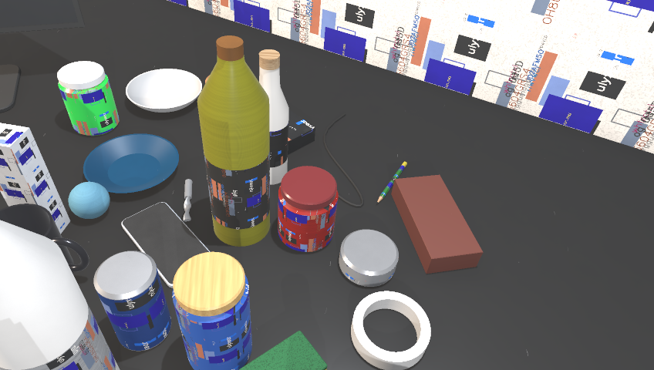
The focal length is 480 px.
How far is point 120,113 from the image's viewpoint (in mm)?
931

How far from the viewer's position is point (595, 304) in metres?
0.693

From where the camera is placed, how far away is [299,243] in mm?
700

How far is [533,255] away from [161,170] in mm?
628

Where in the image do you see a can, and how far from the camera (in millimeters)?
[368, 257], 678 millimeters

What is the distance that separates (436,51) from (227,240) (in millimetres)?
641

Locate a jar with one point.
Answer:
[307, 208]

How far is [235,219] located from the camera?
67.6cm

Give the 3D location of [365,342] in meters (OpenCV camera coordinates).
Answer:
(0.049, 0.197, 0.595)

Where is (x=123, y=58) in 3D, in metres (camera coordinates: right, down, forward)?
(-0.463, -0.288, 1.079)

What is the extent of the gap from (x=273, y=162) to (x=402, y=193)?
0.218 meters

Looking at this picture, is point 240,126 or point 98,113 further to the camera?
point 98,113

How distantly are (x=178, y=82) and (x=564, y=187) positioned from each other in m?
0.794

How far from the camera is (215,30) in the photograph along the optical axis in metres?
1.209

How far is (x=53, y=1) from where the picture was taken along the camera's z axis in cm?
87.6

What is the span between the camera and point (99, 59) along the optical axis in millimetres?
1066

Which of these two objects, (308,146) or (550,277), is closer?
(550,277)

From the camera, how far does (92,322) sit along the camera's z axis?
1.514 feet

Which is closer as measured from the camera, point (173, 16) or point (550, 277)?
point (550, 277)
